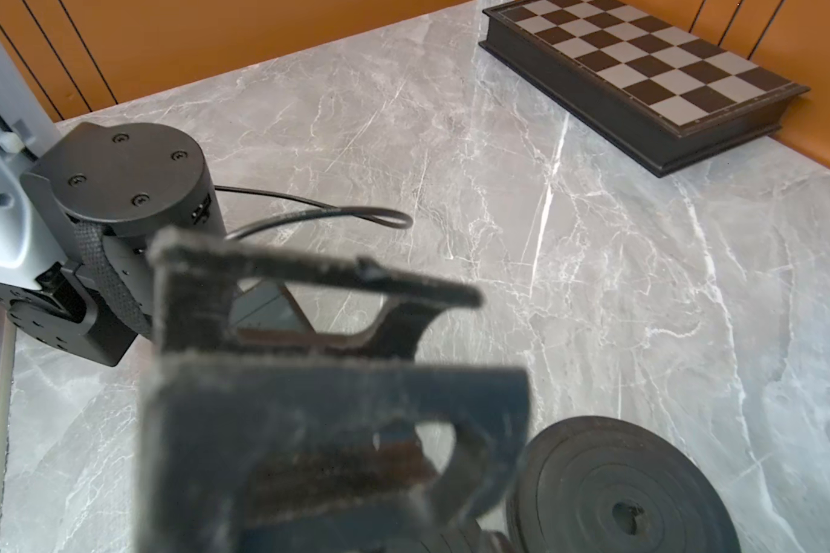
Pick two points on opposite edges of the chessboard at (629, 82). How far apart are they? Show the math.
True size ≈ 31.7 cm
Edges: (489, 17), (749, 138)
Size in pixels = √((749 - 489)² + (138 - 17)²) = 287 px
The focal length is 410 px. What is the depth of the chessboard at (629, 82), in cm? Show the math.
Depth = focal length · true size / size in pixels = 410 · 31.7 / 287 = 45.3 cm
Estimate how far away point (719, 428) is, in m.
0.25
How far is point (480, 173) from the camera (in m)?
0.40
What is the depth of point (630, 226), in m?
0.35
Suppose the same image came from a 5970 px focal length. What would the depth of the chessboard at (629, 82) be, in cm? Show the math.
Depth = focal length · true size / size in pixels = 5970 · 31.7 / 287 = 659.4 cm
